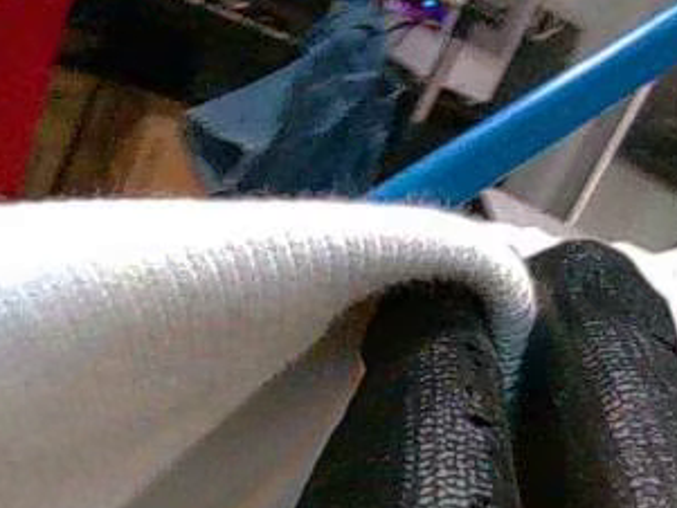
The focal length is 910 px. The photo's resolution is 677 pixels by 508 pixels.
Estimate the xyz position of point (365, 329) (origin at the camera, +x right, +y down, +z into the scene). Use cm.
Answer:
(0.3, 0.7, 8.2)

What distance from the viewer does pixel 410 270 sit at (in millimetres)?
77

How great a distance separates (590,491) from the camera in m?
0.061

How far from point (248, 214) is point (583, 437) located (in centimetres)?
3.1

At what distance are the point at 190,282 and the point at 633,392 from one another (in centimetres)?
3.5

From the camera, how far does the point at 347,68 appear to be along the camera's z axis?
0.955 metres

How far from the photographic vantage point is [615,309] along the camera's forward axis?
78 mm

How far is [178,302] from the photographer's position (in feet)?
0.229

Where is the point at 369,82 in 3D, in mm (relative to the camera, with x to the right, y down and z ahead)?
(35, -187, 965)

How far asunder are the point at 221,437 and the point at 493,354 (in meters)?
0.026

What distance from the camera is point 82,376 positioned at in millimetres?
70

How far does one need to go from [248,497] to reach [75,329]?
33 millimetres

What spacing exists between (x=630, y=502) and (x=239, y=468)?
4.2 centimetres

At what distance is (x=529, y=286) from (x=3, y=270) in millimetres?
45

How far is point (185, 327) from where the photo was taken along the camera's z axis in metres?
0.071

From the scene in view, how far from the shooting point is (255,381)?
0.260ft

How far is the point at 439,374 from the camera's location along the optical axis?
7.0 centimetres

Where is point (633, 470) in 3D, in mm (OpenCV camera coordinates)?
(20, 15, 61)
